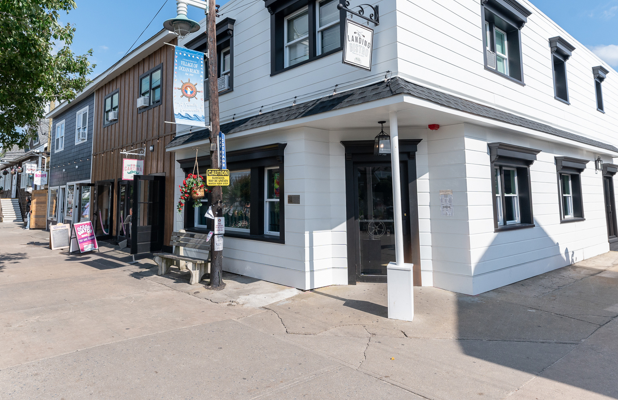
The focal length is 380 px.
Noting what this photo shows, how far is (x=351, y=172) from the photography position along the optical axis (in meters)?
7.70

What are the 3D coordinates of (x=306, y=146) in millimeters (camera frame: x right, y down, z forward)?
(-57, -1057, 7384)

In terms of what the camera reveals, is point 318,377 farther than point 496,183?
No

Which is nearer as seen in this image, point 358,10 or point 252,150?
point 358,10

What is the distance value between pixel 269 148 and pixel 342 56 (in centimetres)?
255

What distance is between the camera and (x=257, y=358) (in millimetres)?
4341

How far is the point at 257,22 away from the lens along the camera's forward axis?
8762 mm

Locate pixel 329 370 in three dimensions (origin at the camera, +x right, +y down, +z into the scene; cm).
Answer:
(22, 179, 405)

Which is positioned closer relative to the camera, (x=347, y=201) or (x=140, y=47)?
(x=347, y=201)

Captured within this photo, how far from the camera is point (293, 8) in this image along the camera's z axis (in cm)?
813

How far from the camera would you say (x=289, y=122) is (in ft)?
23.2

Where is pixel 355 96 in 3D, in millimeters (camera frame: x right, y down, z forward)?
(768, -1728, 6194)

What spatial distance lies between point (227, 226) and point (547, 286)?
7223 millimetres

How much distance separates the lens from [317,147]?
758 centimetres

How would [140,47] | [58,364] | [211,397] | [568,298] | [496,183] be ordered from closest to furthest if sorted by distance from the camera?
1. [211,397]
2. [58,364]
3. [568,298]
4. [496,183]
5. [140,47]

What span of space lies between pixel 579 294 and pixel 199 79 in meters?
8.52

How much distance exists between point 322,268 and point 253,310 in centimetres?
182

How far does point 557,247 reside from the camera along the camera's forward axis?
9.44m

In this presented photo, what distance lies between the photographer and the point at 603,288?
7.46 metres

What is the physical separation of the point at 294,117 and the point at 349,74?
128 centimetres

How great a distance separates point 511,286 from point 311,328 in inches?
184

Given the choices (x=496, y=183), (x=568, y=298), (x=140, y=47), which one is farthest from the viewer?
(x=140, y=47)

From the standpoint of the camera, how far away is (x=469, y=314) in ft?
19.3
